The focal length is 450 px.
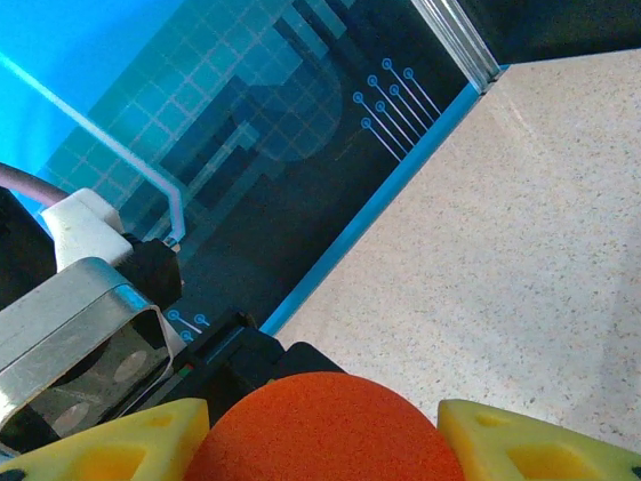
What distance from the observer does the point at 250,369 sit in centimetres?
15.7

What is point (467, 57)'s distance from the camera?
0.78m

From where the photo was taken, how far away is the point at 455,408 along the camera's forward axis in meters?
0.08

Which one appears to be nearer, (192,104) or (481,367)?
(481,367)

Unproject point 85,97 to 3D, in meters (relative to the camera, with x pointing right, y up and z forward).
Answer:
(-0.320, 0.194, 0.608)

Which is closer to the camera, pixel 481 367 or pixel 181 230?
pixel 481 367

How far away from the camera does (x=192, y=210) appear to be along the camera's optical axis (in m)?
0.69

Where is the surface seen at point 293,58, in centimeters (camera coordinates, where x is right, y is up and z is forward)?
(-4.2, 27.8, 69.2)

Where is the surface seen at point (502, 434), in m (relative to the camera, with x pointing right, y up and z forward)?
(0.030, -0.032, 0.072)

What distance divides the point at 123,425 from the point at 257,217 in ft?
2.18

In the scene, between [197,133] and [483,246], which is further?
[197,133]

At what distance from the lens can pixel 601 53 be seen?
0.60 m

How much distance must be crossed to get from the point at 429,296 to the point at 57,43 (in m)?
0.57

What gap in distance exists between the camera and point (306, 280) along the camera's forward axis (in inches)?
30.24

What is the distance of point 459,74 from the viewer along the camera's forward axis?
31.55 inches

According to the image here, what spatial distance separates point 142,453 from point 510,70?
78.5 centimetres

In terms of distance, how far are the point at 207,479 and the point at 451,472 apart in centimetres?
4.1

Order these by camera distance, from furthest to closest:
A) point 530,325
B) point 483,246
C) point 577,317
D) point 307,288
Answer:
1. point 307,288
2. point 483,246
3. point 530,325
4. point 577,317

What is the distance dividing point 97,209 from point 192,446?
8.6 cm

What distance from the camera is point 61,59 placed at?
0.59 metres

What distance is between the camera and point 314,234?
77.7 cm

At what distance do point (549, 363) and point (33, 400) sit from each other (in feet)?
1.23

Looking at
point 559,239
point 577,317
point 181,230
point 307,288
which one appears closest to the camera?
point 577,317
